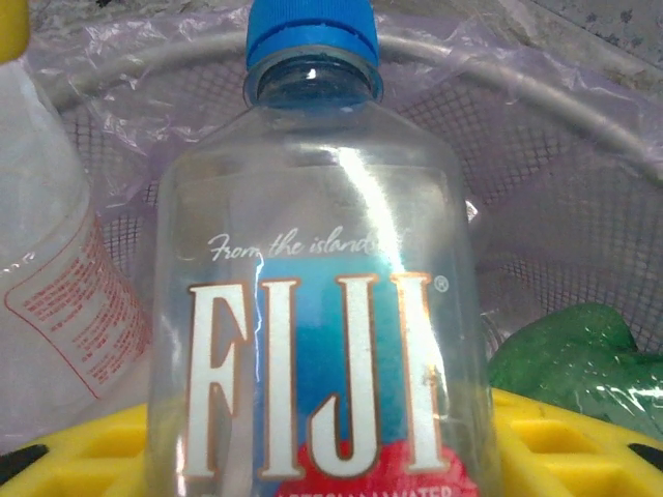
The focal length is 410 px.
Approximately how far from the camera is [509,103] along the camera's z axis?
0.101 metres

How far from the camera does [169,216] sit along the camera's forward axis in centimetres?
6.5

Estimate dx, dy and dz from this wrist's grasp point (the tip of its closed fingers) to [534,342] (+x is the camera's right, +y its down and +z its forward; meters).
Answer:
(0.060, -0.007, 0.029)

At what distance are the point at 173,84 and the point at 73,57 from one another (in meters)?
0.025

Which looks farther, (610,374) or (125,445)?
(610,374)

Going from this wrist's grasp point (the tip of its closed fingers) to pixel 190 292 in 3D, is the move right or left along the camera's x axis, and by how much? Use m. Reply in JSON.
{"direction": "left", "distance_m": 0.022}

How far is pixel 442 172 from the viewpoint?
6.7 cm

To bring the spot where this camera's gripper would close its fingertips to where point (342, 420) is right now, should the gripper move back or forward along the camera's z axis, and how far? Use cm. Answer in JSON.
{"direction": "back", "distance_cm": 4.0}

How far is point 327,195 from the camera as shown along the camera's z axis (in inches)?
2.38

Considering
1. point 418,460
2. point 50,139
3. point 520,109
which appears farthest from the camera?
point 520,109

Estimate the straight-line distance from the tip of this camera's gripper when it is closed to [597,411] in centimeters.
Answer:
6.5

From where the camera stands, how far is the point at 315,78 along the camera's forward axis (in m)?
0.077

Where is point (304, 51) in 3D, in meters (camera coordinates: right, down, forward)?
(-0.006, -0.038, 0.078)

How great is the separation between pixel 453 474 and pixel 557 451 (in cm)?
3.0

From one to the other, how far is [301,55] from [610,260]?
0.326 feet

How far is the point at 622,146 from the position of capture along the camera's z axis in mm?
95

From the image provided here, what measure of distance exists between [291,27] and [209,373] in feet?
0.218

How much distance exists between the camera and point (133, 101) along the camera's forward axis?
11.3 centimetres

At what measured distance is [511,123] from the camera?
0.341ft

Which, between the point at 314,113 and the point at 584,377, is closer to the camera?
the point at 314,113

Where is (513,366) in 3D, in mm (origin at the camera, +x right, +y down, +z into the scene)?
(53, 35, 119)

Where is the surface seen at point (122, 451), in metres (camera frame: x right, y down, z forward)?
(-0.037, 0.036, 0.071)

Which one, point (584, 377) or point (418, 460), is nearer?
point (418, 460)

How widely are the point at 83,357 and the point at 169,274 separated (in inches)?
2.59

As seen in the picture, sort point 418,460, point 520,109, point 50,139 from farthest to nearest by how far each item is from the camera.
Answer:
point 520,109, point 50,139, point 418,460

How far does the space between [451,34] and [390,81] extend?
0.019 metres

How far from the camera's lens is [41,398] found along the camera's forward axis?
10.7 cm
